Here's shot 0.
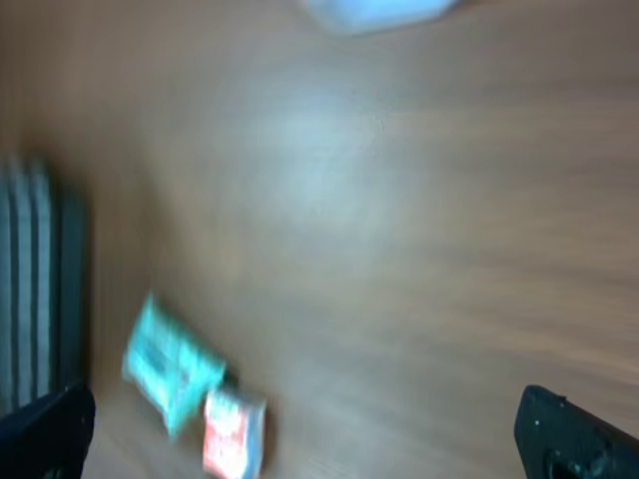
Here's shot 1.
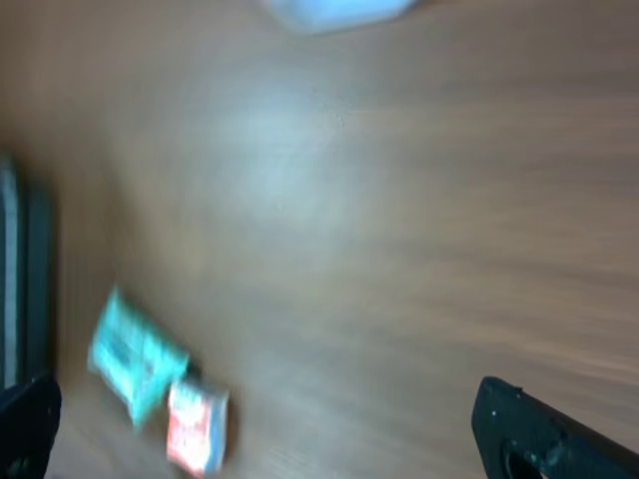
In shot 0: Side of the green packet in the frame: left.
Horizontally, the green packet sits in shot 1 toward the left.
